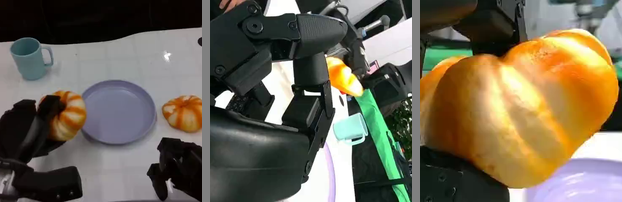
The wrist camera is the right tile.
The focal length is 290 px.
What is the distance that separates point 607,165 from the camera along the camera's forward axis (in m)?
0.33

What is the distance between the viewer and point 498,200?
0.11 metres

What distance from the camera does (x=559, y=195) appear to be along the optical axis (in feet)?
0.93

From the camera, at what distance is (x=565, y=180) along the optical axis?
12.03 inches

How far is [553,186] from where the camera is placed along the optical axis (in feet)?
0.96
